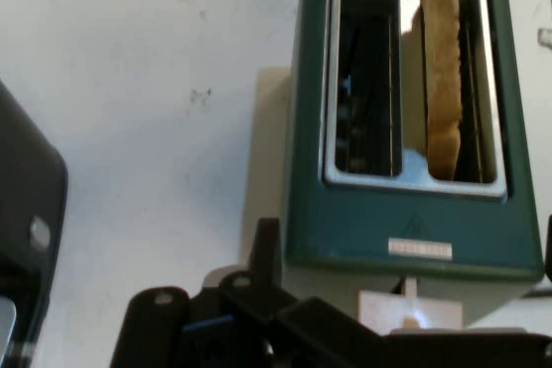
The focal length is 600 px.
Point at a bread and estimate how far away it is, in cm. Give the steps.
Pixel: (441, 4)
Edge pixels: (426, 77), (459, 76)
Size in the image = sqrt((459 - 426)^2 + (77 - 76)^2) = 33 px
Physical size: about 1.6 cm
Depth = focal length * physical size / size in the image = 600 * 1.6 / 33 = 29.1 cm
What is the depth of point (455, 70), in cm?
27.8
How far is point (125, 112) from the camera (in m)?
0.486
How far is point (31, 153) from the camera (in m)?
0.398
